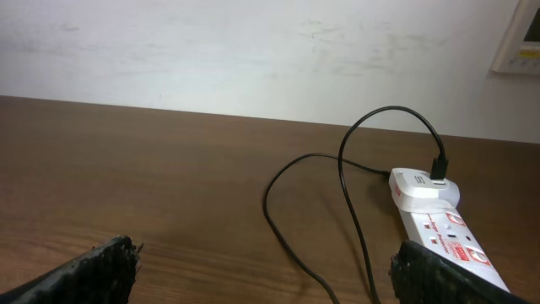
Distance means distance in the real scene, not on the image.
How far is the spot at (x=259, y=226) located from the spot at (x=288, y=220)? Roughly is fine.
=> About 4 cm.
Is the spot at (x=257, y=73) less than 40 cm from the camera? Return a boolean.
=> false
Is the separation between the spot at (x=256, y=267) and the camera under 50 cm? Return a boolean.
=> true
Depth estimate for the spot at (x=484, y=165), please. Roughly is fine.
=> Somewhere near 49 cm.
Which is at less depth: the spot at (x=145, y=259) or the spot at (x=288, y=220)?
=> the spot at (x=145, y=259)
The spot at (x=323, y=66) and the spot at (x=259, y=226): which of them is farther from the lens?
=> The spot at (x=323, y=66) is further away.
If you stretched a string from the spot at (x=484, y=165) straight to the spot at (x=145, y=259), how long would it be? Roughly is fine.
=> About 57 cm apart.
The spot at (x=257, y=73) to the spot at (x=323, y=66), how far? Roughly is fine.
=> 14 cm or so.
